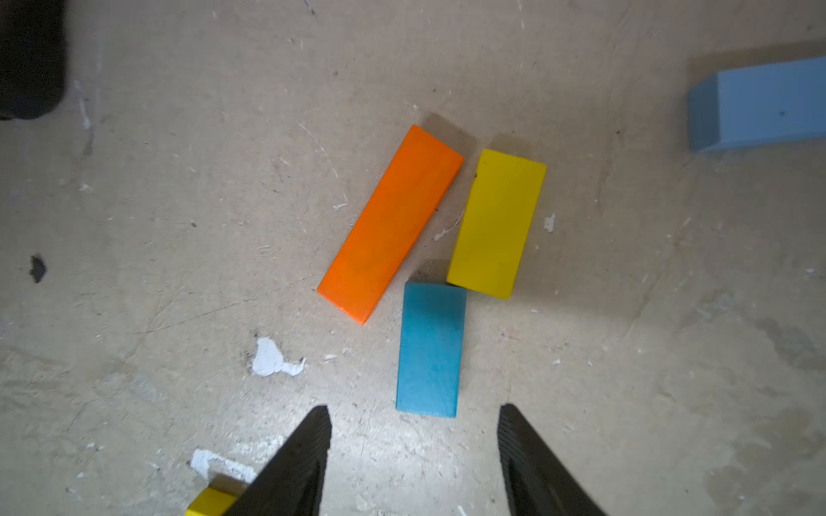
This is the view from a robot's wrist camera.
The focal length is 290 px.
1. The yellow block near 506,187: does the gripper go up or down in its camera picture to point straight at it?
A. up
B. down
A
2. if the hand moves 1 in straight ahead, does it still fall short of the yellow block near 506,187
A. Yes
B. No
A
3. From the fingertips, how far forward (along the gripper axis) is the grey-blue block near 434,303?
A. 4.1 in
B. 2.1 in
B
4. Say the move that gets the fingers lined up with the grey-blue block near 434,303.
0.4 in to the right, 0.3 in up
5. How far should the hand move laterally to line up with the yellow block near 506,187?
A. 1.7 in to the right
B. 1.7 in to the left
A
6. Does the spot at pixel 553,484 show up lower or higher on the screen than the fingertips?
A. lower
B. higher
A
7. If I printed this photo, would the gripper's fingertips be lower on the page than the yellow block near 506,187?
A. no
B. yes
B
